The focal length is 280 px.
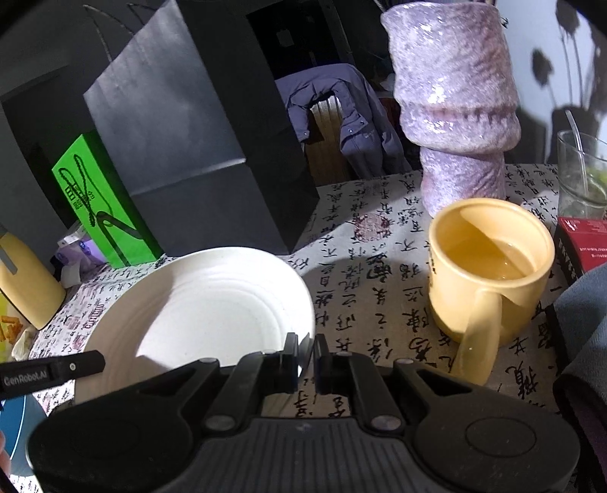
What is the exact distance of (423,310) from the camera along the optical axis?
23.3 centimetres

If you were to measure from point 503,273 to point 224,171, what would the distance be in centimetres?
29.8

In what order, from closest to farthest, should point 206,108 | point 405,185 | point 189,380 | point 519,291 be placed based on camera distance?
point 189,380, point 519,291, point 206,108, point 405,185

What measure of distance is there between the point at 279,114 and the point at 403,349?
0.968 feet

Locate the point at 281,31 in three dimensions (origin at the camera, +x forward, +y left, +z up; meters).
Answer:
(3.073, 0.341, 3.650)

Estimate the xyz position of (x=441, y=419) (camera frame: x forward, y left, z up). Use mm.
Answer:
(53, -31, -33)

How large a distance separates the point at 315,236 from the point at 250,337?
20.7 centimetres

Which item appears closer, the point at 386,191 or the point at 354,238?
the point at 354,238

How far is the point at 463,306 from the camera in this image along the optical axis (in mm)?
161

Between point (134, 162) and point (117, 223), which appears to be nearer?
point (134, 162)

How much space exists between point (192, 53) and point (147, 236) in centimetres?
34.6

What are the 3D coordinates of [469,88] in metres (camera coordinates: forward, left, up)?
(0.173, -0.142, 0.160)

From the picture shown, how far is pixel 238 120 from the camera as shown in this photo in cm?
24.9

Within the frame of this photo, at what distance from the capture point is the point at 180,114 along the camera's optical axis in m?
0.250

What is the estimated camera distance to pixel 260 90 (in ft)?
0.881

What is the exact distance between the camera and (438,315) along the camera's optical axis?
0.201m

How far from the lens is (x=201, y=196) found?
32.7 cm

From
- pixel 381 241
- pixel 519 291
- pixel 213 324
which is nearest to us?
pixel 519 291

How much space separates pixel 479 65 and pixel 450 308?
0.208m

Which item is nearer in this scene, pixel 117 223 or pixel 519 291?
pixel 519 291

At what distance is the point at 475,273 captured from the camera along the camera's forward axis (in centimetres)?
21.6

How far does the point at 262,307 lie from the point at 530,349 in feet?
0.704

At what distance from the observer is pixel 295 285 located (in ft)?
0.589
